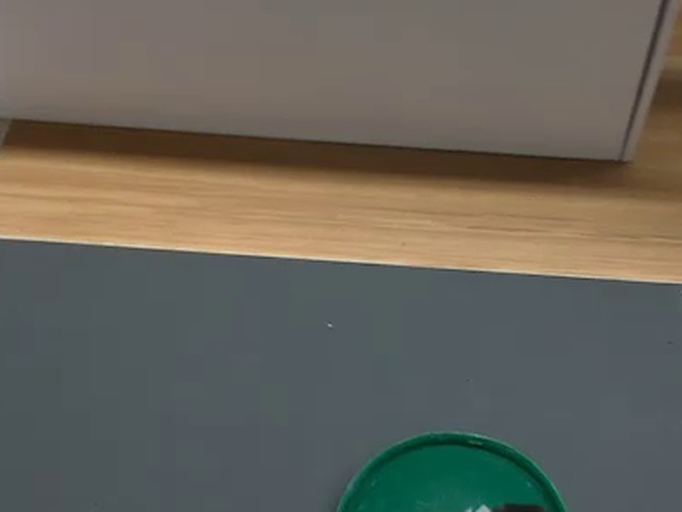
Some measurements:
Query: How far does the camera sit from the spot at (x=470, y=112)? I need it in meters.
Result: 0.502 m from the camera.
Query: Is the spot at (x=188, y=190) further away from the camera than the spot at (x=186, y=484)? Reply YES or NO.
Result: YES
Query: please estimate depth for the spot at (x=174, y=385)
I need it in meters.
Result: That's 0.444 m.
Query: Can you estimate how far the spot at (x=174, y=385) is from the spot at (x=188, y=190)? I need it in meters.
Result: Somewhere around 0.109 m.
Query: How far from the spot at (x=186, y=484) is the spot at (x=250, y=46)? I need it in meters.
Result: Looks like 0.196 m.
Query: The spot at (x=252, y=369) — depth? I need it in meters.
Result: Close to 0.447 m.
